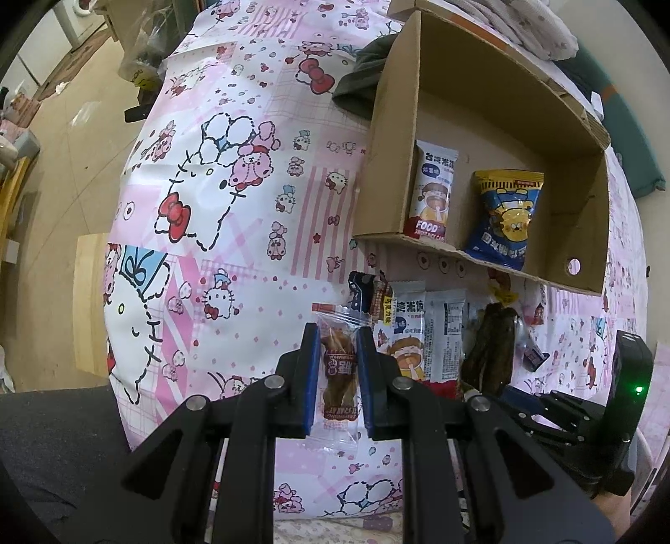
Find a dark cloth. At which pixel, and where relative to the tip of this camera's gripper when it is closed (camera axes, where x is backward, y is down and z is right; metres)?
(360, 80), offset (-0.081, -0.226, 0.025)

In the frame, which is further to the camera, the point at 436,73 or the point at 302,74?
the point at 302,74

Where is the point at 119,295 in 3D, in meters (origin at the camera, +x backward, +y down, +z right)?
(-0.164, 0.024, -0.188)

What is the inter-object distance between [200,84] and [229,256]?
0.714ft

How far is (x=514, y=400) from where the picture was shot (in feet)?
0.56

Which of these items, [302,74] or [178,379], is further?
[302,74]

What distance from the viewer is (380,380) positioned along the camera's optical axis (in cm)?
8.1

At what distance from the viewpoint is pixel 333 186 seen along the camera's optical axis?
216 millimetres

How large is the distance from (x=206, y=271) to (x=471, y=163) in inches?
10.77

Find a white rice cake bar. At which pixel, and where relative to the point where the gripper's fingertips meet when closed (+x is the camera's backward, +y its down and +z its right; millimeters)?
(434,193), offset (-82, -102, 87)

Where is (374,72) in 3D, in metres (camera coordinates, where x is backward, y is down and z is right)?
(-0.206, -0.200, 0.039)

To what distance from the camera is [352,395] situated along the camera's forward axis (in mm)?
109

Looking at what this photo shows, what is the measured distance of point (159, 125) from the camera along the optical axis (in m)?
0.20

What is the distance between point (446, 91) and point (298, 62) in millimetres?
169

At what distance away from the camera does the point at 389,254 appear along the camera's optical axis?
0.22m

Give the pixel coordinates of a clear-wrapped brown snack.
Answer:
(340,373)

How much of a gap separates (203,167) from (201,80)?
5.43 inches

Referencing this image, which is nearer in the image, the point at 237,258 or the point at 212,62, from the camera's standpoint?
the point at 237,258

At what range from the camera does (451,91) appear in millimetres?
202

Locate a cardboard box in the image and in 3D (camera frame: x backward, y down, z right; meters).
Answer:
[385,126], at (-0.165, -0.103, 0.036)

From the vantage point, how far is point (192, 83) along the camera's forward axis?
0.697ft

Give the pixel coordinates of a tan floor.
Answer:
(55, 138)
